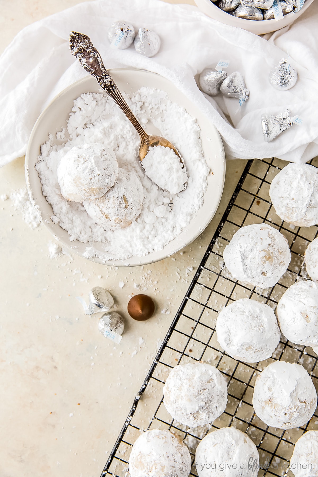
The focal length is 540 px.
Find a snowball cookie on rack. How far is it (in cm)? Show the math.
Position in the image: (257, 255)
Endpoints: (224, 250), (290, 260)
Apparent size = √((290 − 224)² + (260 − 250)²) = 67 px
Real size ≈ 5.1 cm
Distance = focal length × real size ÷ apparent size = 540 × 5.1 ÷ 67 = 41.1 cm
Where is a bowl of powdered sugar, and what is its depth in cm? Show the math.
Position in the image: (121, 146)
Endpoints: (30, 138), (217, 205)
Apparent size = √((217 − 30)² + (205 − 138)²) = 199 px
Real size ≈ 15.8 cm
Distance = focal length × real size ÷ apparent size = 540 × 15.8 ÷ 199 = 42.9 cm
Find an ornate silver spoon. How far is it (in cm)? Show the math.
Position in the image: (111, 88)
Endpoints: (71, 31), (185, 186)
Apparent size = √((185 − 71)² + (186 − 31)²) = 192 px
Real size ≈ 14.6 cm
Distance = focal length × real size ÷ apparent size = 540 × 14.6 ÷ 192 = 41.1 cm
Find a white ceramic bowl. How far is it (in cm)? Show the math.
Position in the image: (127, 84)
Endpoints: (34, 128), (221, 191)
Apparent size = √((221 − 34)² + (191 − 128)²) = 197 px
Real size ≈ 15.5 cm
Distance = focal length × real size ÷ apparent size = 540 × 15.5 ÷ 197 = 42.5 cm
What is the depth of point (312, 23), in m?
0.447
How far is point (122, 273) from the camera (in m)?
0.468
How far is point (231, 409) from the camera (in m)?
0.455
